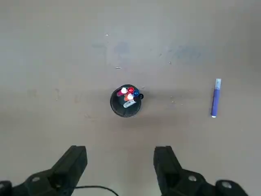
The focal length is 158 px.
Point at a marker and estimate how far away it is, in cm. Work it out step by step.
Position in the image: (216, 98)
Edge pixels: (213, 117), (218, 78)
Size in pixels = √((218 − 213)² + (117 − 78)²) = 39 px
Real size ≈ 13.4 cm
Depth = focal length × real size / size in pixels = 158 × 13.4 / 39 = 54.3 cm
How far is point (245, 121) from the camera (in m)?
0.545
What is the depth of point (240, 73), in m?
0.513
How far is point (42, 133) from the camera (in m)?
0.595
